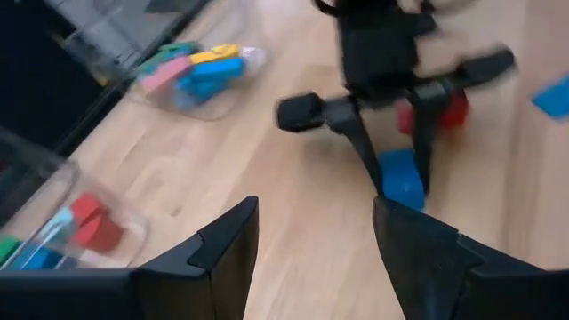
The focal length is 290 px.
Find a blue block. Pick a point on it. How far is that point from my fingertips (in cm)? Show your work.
Where the fingertips would meet: pixel (313, 213), depth ~ 11.0 cm
Blue block: pixel (404, 190), depth ~ 23.9 cm
Forward = object depth - fingertip depth = 23.9 - 11.0 = 12.9 cm
Right of the fingertips ~ 8.8 cm
Down from the fingertips ~ 0.4 cm
Distance = sqrt(forward**2 + right**2 + down**2) = sqrt(12.9**2 + 8.8**2 + 0.4**2) = 15.6 cm
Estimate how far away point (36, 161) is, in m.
0.405
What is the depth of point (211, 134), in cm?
37.2
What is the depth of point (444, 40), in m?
0.351
